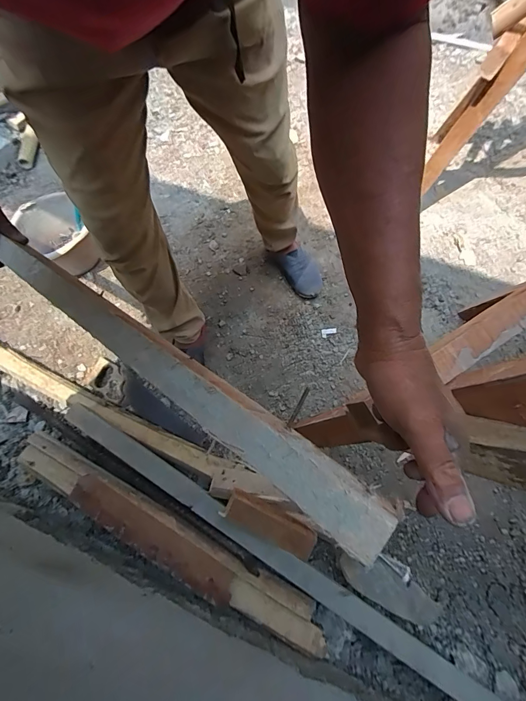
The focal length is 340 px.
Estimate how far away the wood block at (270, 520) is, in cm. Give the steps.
Opposite edges: (228, 499), (315, 545)
Real span ≈ 21.3 cm
Span in pixels = √((315 − 228)² + (545 − 499)²) = 98 px
Depth = focal length × real span ÷ span in pixels = 340 × 21.3 ÷ 98 = 73.9 cm
